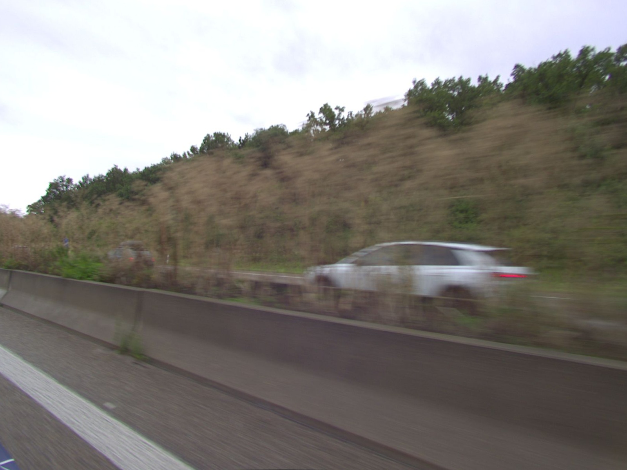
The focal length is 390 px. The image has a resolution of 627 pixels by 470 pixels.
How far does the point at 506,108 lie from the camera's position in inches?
121

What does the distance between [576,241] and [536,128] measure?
0.76 metres

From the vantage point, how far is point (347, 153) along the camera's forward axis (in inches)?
154

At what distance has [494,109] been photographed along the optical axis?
3.41m

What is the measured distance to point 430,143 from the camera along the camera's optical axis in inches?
134

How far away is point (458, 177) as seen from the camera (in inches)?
135

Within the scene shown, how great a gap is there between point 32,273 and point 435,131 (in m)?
9.11

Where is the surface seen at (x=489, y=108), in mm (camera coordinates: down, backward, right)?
(-965, -3184, 1377)

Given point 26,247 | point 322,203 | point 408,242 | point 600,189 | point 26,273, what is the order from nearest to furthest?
point 600,189 → point 408,242 → point 322,203 → point 26,273 → point 26,247

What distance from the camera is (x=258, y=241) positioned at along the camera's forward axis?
18.9ft

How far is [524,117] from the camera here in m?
2.90

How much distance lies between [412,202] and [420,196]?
0.52 meters

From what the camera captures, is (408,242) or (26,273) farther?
(26,273)

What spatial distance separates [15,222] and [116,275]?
7.23m

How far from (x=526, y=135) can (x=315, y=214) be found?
8.36 feet

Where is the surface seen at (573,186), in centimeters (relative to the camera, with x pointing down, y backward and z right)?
(-29, -257, 162)

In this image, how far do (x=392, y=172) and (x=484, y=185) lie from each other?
1059 millimetres

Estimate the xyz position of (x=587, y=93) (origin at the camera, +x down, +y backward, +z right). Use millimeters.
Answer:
(-844, -2523, 1670)

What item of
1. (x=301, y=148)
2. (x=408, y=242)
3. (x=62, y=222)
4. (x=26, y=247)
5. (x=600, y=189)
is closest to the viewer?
(x=600, y=189)

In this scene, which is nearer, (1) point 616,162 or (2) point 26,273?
(1) point 616,162

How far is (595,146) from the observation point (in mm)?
2569

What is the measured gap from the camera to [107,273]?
21.6 ft

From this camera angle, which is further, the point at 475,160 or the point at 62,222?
the point at 62,222
